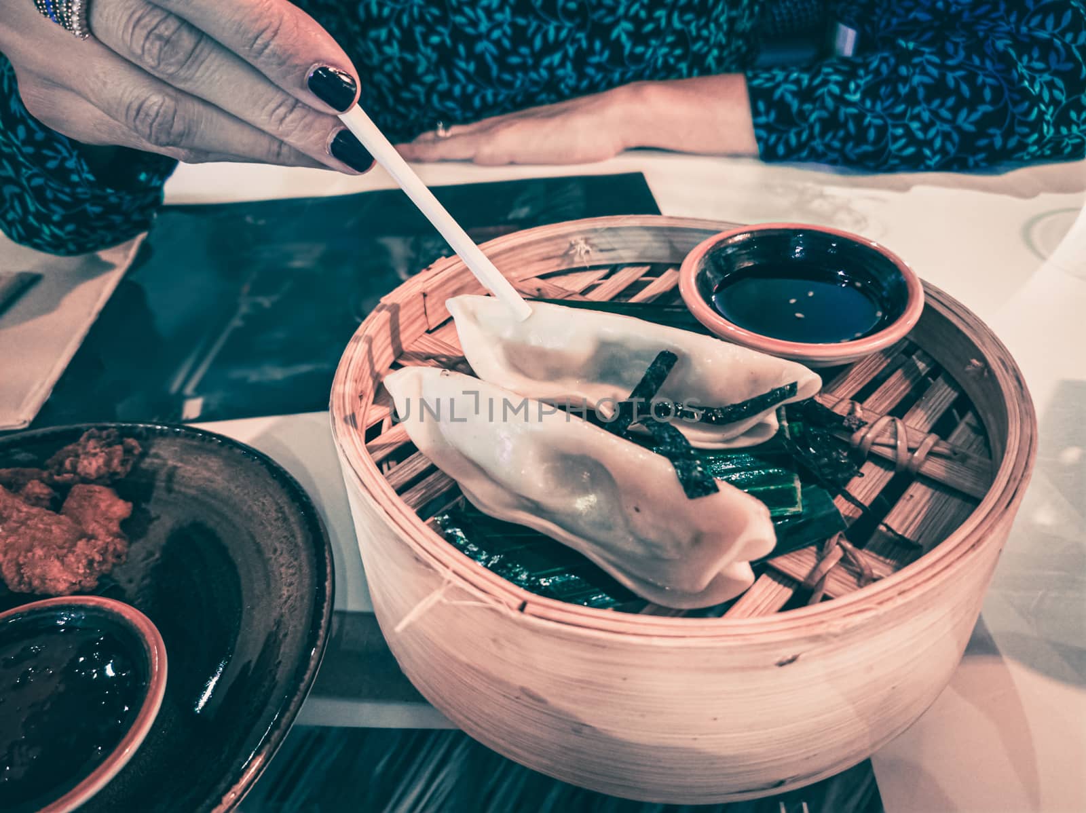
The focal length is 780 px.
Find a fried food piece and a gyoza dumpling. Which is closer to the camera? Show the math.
Fried food piece: pixel (95, 458), depth ≈ 23.4 cm
Gyoza dumpling: pixel (584, 487), depth ≈ 21.0 cm
Comparison: 21.0 < 23.4
Closer: gyoza dumpling
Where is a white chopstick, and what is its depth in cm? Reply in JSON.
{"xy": [434, 212], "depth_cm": 22.6}
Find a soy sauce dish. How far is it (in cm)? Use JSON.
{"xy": [801, 291], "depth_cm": 25.6}
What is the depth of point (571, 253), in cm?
29.1
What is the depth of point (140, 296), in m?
0.325
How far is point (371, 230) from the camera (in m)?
0.355
